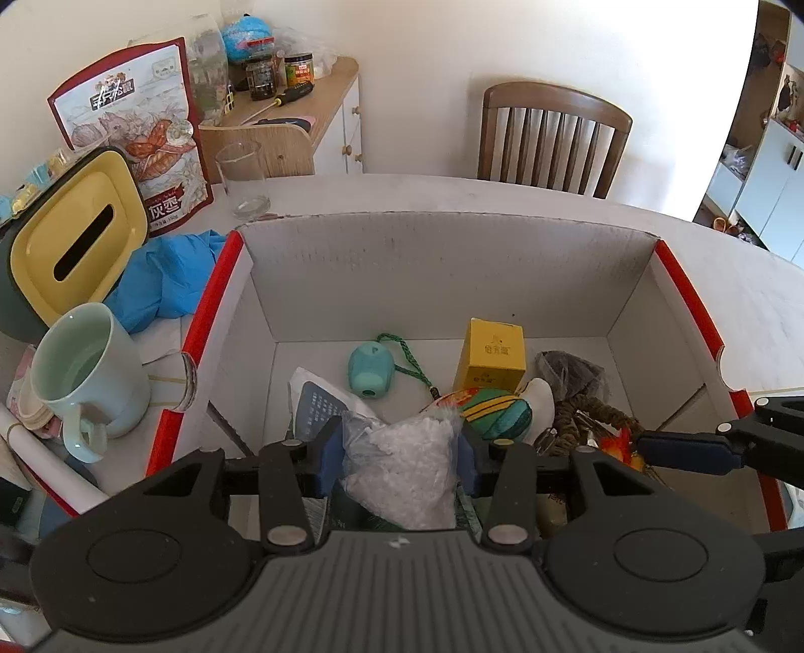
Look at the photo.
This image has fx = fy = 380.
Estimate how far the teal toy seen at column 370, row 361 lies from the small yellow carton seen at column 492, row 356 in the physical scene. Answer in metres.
0.089 m
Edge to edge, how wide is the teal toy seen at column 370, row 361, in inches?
1.2 in
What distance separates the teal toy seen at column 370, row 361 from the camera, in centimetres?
24.7 cm
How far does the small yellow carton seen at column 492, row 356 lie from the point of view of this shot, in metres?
0.189 m
